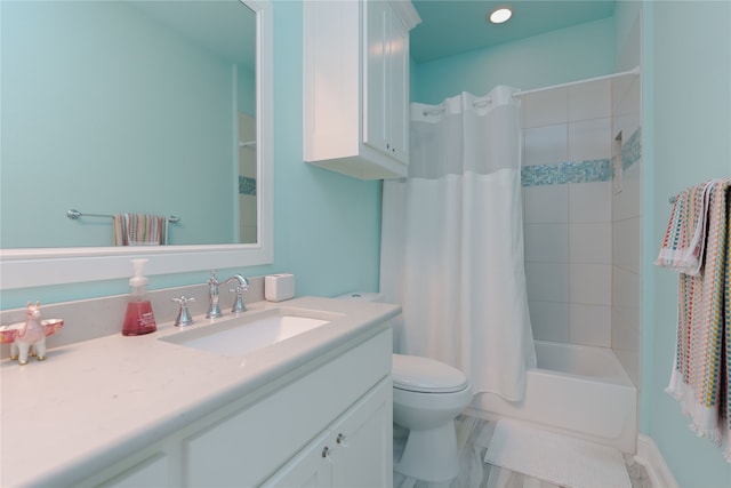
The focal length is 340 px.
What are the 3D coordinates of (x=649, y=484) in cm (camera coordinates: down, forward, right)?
(103, 146, 122)

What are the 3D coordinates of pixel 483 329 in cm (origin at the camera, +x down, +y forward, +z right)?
(50, 197, 68)

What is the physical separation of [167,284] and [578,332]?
249cm

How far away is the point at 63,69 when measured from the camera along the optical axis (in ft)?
2.68

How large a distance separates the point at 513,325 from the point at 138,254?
1.76 metres

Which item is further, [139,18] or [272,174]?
[272,174]

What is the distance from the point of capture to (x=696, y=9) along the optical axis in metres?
1.18

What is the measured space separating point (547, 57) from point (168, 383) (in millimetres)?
2875

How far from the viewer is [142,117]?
966 millimetres

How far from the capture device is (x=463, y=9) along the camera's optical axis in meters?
2.13

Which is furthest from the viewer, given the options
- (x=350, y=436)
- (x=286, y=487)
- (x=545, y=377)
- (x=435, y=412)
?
(x=545, y=377)

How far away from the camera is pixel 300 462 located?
73 cm

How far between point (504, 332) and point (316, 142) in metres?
1.42

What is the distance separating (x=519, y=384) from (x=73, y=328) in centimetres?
195

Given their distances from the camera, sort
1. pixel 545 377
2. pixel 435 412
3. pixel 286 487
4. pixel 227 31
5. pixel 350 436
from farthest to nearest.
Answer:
1. pixel 545 377
2. pixel 435 412
3. pixel 227 31
4. pixel 350 436
5. pixel 286 487

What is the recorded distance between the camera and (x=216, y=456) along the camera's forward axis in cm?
55

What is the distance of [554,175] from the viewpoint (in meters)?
2.42

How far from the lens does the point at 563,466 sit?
5.16 feet

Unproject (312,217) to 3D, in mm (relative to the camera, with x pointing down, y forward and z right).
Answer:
(-121, 1573, -245)

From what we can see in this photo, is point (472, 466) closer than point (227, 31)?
No

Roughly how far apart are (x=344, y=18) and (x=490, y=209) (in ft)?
3.98

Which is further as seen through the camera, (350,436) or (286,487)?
(350,436)

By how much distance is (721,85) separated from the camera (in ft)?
3.40
